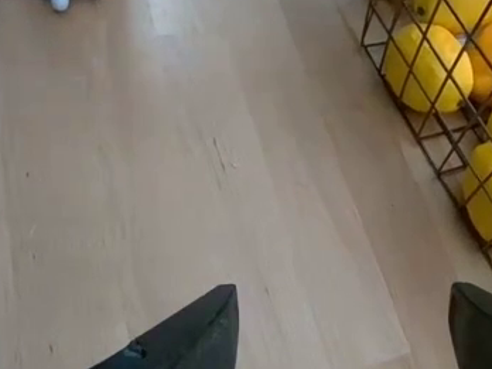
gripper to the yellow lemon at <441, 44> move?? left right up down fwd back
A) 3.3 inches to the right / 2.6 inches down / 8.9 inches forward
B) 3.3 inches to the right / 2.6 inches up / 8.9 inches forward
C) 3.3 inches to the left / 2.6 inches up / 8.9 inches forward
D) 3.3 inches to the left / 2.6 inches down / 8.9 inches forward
B
